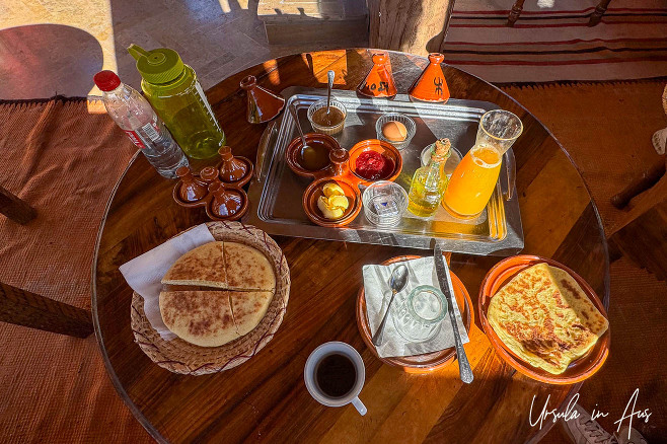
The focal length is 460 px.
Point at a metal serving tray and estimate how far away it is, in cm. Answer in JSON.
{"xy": [411, 228], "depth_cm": 72.6}
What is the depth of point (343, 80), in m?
0.898
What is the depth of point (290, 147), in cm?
78.3
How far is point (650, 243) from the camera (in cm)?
84.7
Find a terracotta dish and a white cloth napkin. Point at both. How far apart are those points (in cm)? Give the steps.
Terracotta dish: at (514, 360), depth ~ 60.0 cm
White cloth napkin: at (157, 269), depth ~ 66.4 cm
Difference across the image ~ 50.6 cm
Depth difference = 66.4 - 60.0 = 6.4 cm
Distance = sqrt(difference across the image**2 + depth difference**2) = sqrt(50.6**2 + 6.4**2) = 51.0 cm
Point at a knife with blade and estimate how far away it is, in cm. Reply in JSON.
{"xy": [452, 317], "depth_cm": 60.5}
